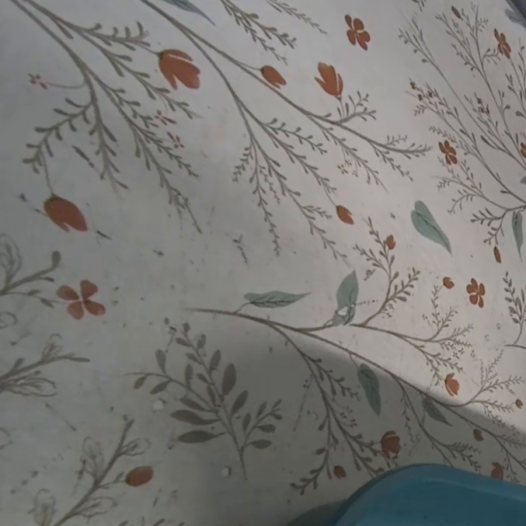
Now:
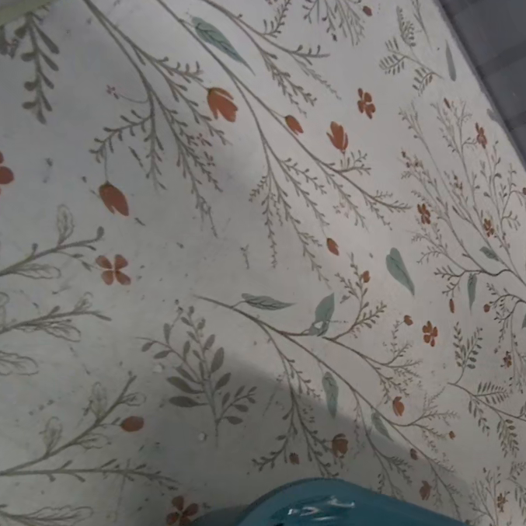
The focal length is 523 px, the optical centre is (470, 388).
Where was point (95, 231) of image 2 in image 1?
[50, 258]
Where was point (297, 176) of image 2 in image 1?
[288, 139]
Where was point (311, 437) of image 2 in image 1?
[355, 442]
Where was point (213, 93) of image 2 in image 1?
[165, 58]
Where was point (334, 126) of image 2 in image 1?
[323, 68]
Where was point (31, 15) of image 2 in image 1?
out of view
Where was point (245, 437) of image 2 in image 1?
[277, 461]
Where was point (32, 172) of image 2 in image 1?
out of view
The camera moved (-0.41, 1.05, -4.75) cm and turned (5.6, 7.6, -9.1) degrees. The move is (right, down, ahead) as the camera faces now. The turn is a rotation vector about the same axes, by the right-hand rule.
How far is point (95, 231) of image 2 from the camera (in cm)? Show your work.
Match in image 1: (50, 258)
Lens distortion: small, but non-square pixels can throw off triangulation
Depth ≈ 19.3 cm
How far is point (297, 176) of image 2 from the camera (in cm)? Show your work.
Match in image 1: (288, 139)
Lens distortion: small, but non-square pixels can throw off triangulation
Depth ≈ 27.4 cm
